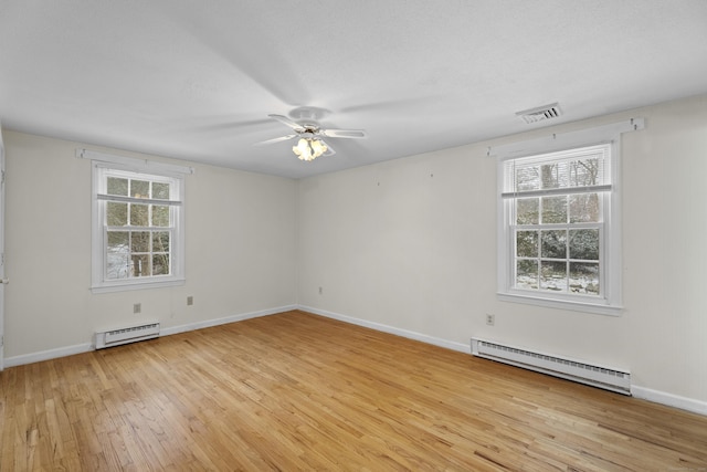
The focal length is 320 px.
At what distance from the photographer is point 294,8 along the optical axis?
62.6 inches

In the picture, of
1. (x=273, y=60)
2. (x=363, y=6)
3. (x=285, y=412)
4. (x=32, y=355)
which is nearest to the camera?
(x=363, y=6)

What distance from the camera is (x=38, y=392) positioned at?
284cm

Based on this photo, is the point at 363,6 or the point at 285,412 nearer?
the point at 363,6

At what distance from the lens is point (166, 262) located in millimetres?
4652

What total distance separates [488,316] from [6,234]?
17.4 ft

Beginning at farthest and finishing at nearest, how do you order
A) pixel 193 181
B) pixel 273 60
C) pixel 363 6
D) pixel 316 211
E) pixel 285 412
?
1. pixel 316 211
2. pixel 193 181
3. pixel 285 412
4. pixel 273 60
5. pixel 363 6

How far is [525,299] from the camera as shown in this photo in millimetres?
3455

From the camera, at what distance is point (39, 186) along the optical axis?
11.8 feet

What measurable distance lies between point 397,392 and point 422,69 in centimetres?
259

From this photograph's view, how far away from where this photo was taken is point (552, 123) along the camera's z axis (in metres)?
3.20

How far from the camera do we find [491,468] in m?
1.91

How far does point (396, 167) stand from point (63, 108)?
363cm

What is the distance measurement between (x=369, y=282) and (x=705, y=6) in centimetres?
414

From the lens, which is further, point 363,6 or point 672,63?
point 672,63

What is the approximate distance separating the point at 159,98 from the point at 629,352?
4539mm

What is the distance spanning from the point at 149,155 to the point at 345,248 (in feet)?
10.1

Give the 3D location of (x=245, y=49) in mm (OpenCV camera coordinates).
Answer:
(-638, -1106, 1920)

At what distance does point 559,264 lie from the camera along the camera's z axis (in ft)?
10.9

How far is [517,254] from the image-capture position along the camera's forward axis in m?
3.60

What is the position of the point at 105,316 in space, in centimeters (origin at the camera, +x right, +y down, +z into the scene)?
(-310, 101, 405)

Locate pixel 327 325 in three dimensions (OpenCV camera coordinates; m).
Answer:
(-0.40, 1.39, 5.04)
